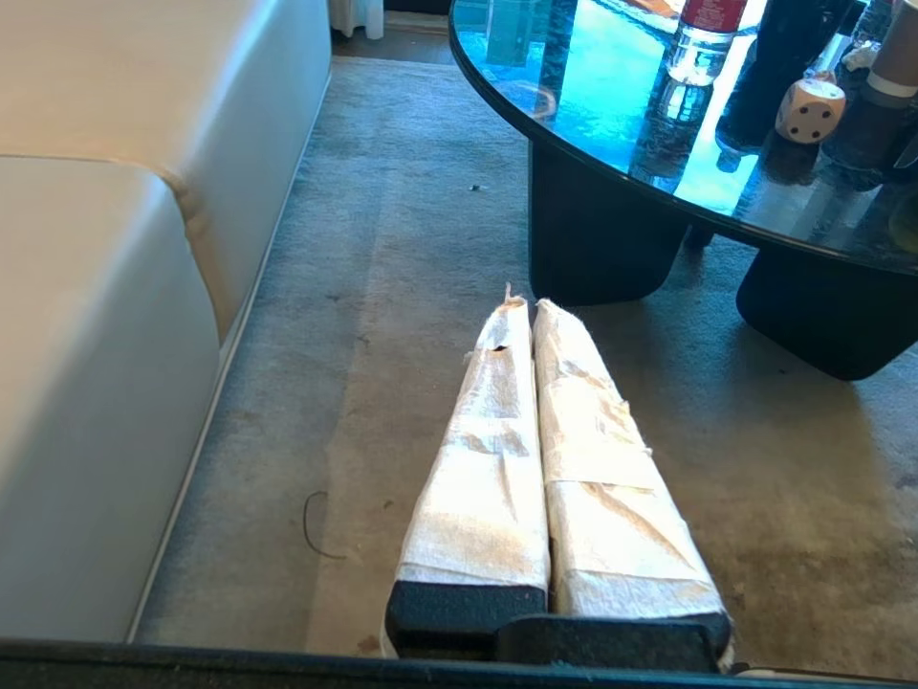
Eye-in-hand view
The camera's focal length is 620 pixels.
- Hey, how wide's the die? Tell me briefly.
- Probably around 5.8 centimeters.
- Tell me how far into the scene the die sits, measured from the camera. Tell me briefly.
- About 60.9 centimeters.
